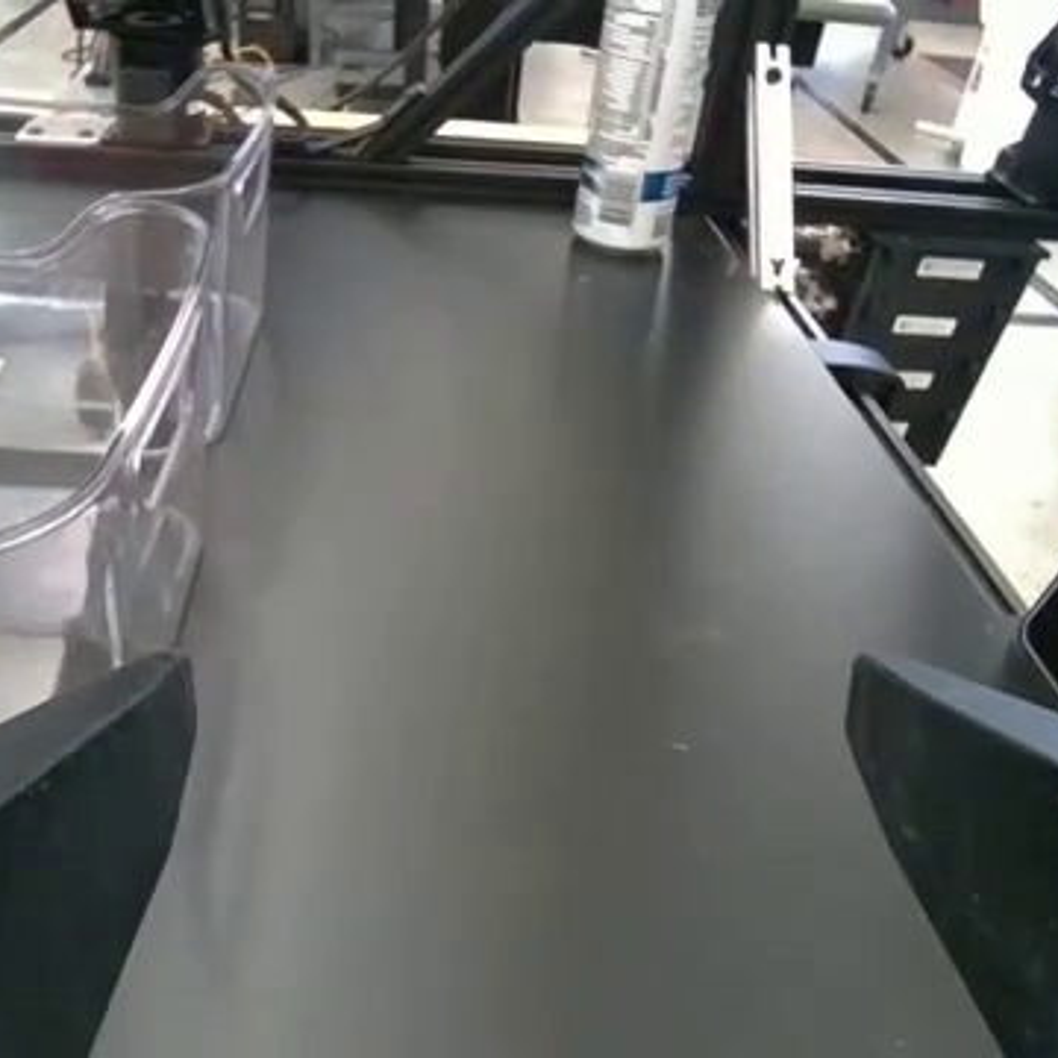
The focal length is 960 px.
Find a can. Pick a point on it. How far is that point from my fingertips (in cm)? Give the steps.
Where the fingertips would meet: pixel (534, 704), depth ≈ 11.0 cm
Can: pixel (645, 133), depth ≈ 52.5 cm
Forward = object depth - fingertip depth = 52.5 - 11.0 = 41.5 cm
Right of the fingertips ≈ 10.0 cm
Down from the fingertips ≈ -24.3 cm
Straight-line distance = √(forward² + right² + down²) = √(41.5² + 10.0² + (-24.3)²) = 49.1 cm
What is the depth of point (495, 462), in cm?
39.0
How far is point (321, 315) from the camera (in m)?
0.479
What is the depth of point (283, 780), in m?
0.263
